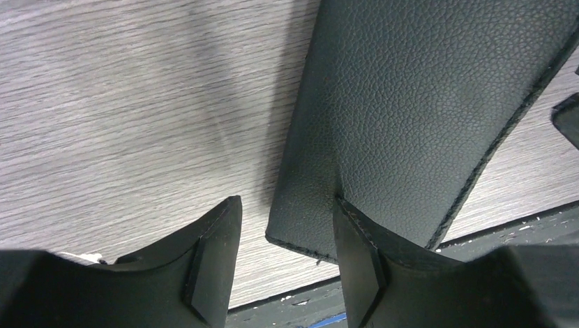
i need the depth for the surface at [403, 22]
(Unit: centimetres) 11.8 centimetres
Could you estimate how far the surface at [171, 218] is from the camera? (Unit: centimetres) 17.6 centimetres
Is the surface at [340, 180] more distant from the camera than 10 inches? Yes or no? no
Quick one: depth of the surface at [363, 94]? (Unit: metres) 0.133 metres
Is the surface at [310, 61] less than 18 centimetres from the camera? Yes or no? yes
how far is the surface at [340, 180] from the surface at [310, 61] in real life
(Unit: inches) 2.4 inches
